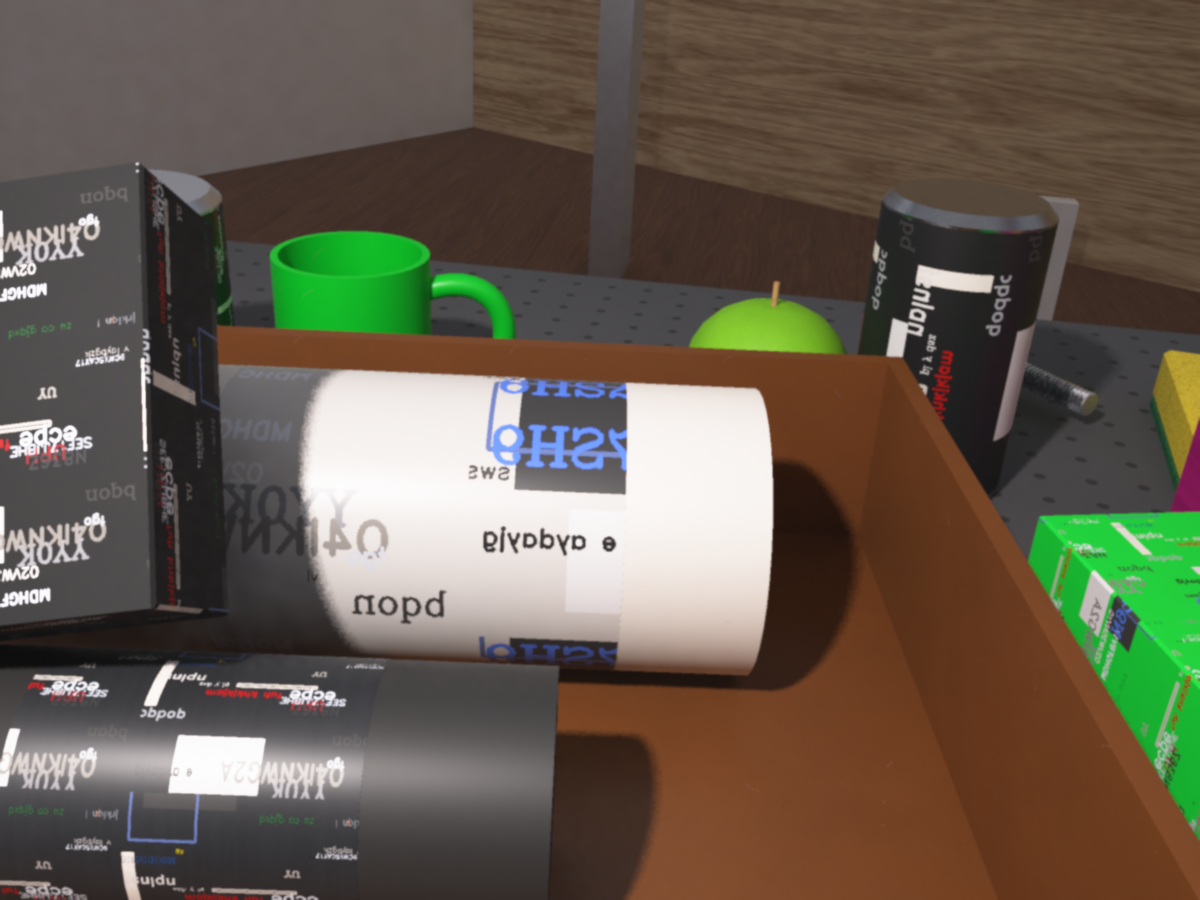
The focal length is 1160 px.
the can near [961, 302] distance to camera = 16.9 inches
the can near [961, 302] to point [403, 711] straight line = 10.8 inches
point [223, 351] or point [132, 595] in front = Point [132, 595]
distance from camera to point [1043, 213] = 16.8 inches
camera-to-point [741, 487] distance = 12.4 inches
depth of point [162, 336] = 9.9 inches
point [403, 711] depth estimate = 9.9 inches
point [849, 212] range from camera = 135.7 inches
